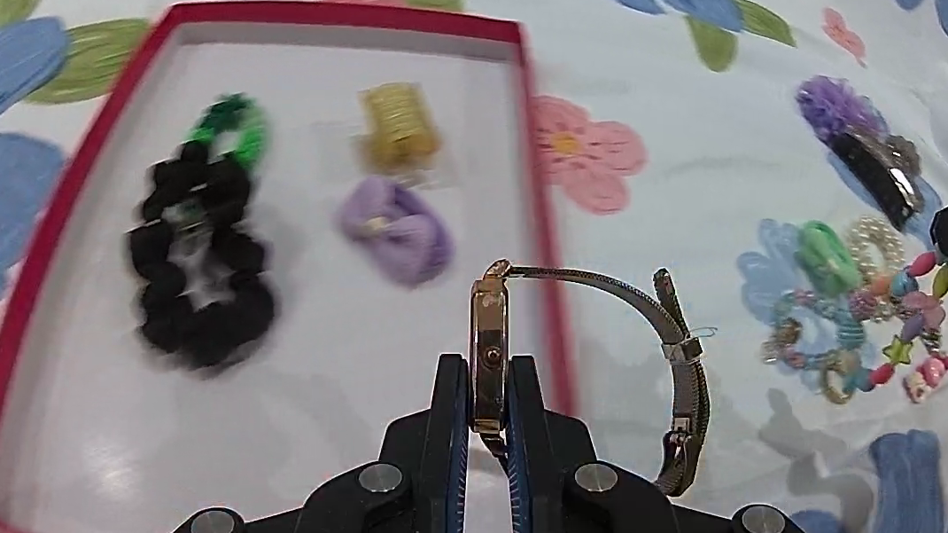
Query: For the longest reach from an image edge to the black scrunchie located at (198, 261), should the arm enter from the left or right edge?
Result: right
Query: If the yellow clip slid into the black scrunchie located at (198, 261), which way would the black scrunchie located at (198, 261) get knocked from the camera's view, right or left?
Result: left
